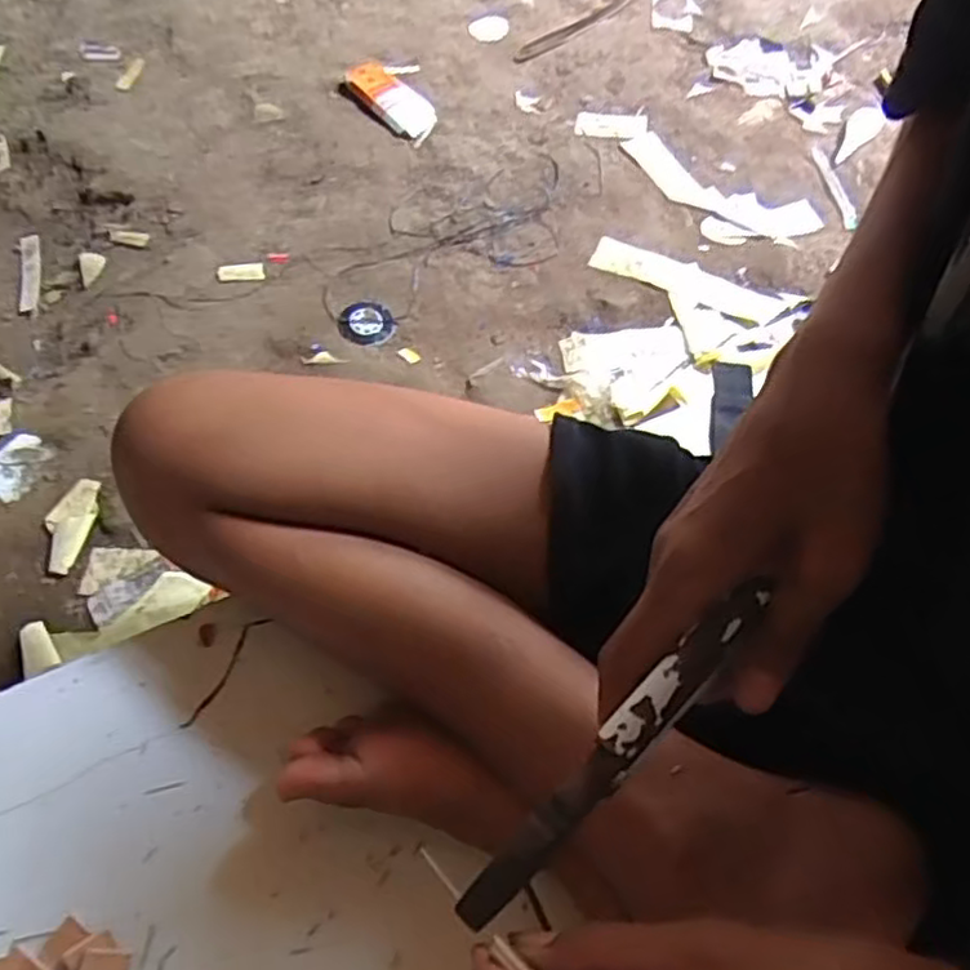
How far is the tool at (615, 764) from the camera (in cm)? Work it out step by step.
Edges: (767, 581), (461, 921)
Real span across the line of sight ≈ 16.0 cm
Span in the image = √((767 − 461)² + (921 − 581)²) = 457 px
Focal length ≈ 830 px
Depth = focal length × real span ÷ span in the image = 830 × 16.0 ÷ 457 = 29.1 cm
